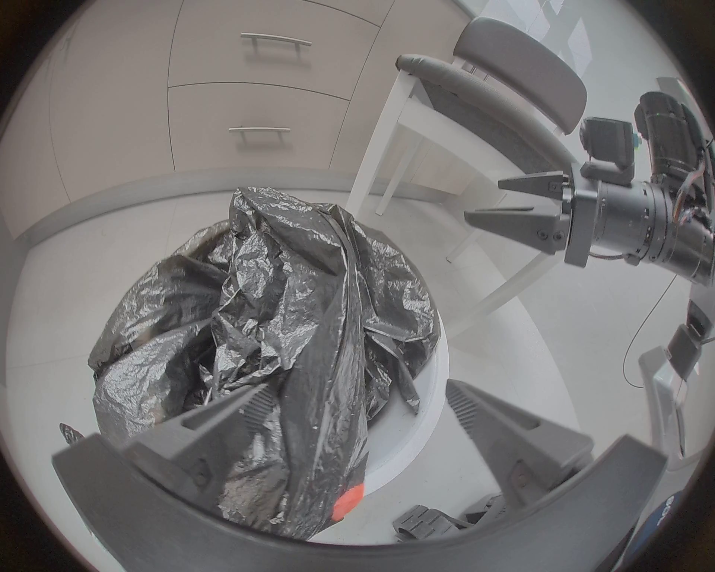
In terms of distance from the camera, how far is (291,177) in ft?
1.955

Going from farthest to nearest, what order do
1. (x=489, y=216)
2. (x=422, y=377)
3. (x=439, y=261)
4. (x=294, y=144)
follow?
(x=439, y=261) > (x=294, y=144) > (x=422, y=377) > (x=489, y=216)

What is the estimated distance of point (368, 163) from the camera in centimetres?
27.6

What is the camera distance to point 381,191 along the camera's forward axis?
0.816 meters

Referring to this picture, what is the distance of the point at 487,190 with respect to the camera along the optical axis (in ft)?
2.695

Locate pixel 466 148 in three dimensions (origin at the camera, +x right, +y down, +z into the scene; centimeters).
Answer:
(14.6, -18.6, 20.2)

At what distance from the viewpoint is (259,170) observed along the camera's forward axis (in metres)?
0.515

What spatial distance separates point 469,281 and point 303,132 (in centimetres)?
76.6

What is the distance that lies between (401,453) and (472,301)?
2.181 feet

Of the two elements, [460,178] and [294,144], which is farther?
[460,178]

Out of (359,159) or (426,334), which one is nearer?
(426,334)

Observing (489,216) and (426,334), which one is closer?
(489,216)

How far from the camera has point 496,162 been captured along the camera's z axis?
0.193m

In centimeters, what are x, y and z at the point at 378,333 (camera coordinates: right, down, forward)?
(1.6, 3.7, 14.8)

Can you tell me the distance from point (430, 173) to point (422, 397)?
899 millimetres

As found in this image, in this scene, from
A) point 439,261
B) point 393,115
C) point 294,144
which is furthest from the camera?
point 439,261

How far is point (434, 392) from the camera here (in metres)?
0.126

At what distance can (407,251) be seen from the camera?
0.653 m

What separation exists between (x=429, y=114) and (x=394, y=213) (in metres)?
0.592

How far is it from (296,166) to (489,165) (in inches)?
20.78

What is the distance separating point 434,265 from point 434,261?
2.0 centimetres

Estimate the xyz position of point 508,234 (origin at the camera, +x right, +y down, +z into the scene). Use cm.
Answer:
(10.2, -3.5, 10.7)

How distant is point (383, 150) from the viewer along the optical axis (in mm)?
253
